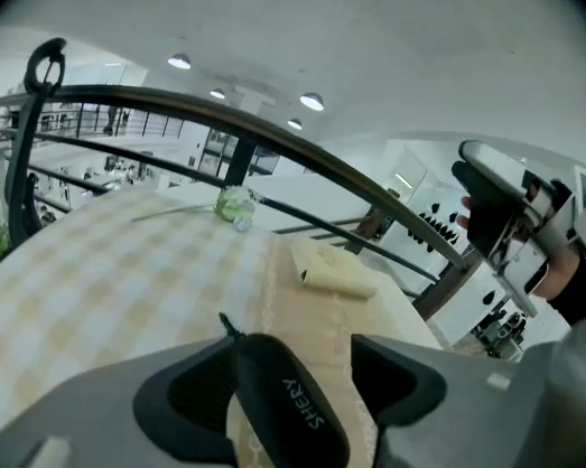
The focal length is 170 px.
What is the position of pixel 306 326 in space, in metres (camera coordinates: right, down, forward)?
(0.022, 0.151, 0.250)

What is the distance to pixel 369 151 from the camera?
3.066 m

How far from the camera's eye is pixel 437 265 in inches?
100.85

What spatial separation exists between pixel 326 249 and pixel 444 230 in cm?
365.3

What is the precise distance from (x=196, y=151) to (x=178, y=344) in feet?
19.531

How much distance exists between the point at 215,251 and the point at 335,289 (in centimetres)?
26.6

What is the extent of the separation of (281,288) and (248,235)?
0.579ft

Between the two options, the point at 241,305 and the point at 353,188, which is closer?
the point at 241,305

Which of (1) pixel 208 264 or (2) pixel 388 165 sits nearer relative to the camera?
(1) pixel 208 264

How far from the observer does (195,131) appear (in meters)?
4.384

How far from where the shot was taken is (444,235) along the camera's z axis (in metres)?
2.648

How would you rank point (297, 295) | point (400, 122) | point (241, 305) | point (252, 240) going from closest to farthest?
point (241, 305) < point (297, 295) < point (252, 240) < point (400, 122)

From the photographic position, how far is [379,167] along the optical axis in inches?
107.50

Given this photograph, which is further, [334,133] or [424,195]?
[334,133]

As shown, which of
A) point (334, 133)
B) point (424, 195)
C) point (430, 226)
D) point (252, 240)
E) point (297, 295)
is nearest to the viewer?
point (297, 295)

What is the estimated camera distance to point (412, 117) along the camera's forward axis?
1823 millimetres

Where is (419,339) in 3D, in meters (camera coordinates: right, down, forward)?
(0.347, 0.280, 0.339)

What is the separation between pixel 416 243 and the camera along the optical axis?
3130 mm

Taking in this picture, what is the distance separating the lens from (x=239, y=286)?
0.869ft

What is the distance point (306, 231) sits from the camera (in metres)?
2.268

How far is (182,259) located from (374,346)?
29.8 centimetres

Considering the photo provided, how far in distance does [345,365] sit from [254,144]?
588 millimetres

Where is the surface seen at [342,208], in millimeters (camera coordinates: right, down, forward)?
(662, -348, 2234)
